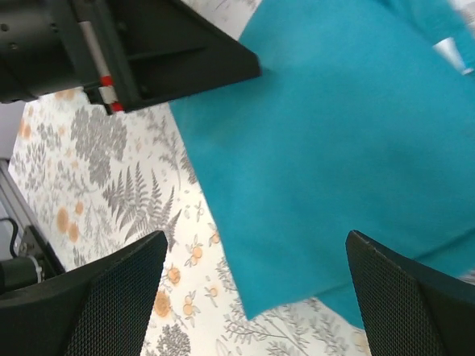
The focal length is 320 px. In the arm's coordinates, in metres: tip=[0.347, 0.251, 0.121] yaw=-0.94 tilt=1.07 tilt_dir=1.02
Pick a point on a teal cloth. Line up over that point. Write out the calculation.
Teal cloth: pixel (360, 133)
Spot straight below the gripper: (326, 233)
Gap right in the image ≈ 0.026 m
Gap up in the image ≈ 0.065 m
Image right, in the arm's axes = (cos(yaw), sin(yaw)) = (cos(-0.94), sin(-0.94)) = (0.590, -0.808)
Image up, in the arm's axes = (-sin(yaw), cos(yaw)) = (0.808, 0.590)
Move = gap right × image right + gap up × image up = 0.026 × (0.590, -0.808) + 0.065 × (0.808, 0.590) = (0.068, 0.017) m
New position = tip + move = (0.347, 0.251) + (0.068, 0.017) = (0.415, 0.268) m
Distance to move = √(0.068² + 0.017²) = 0.070 m
Lined up before the move (within 0.02 m)? 0.070 ≥ 0.02, so no
